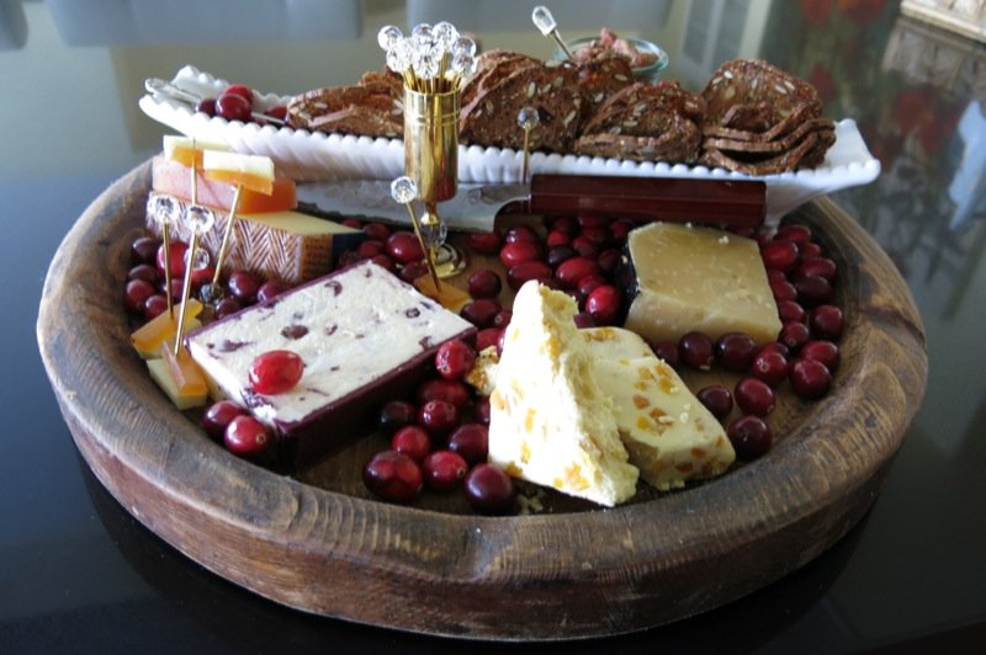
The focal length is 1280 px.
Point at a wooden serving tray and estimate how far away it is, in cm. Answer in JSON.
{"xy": [482, 552], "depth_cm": 42.9}
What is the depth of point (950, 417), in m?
0.56
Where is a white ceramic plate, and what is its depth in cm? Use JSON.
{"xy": [480, 159], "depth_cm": 61.1}
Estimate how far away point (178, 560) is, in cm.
46.4
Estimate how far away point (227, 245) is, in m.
0.56
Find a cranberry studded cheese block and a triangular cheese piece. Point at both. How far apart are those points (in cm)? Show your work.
Cranberry studded cheese block: at (334, 351), depth: about 50.2 cm
Triangular cheese piece: at (556, 406), depth: about 45.6 cm
Offset across the image: about 8.7 cm
Depth offset = 50.2 - 45.6 = 4.6 cm
Straight-line distance = sqrt(offset across the image^2 + depth offset^2) = sqrt(8.7^2 + 4.6^2) = 9.8 cm
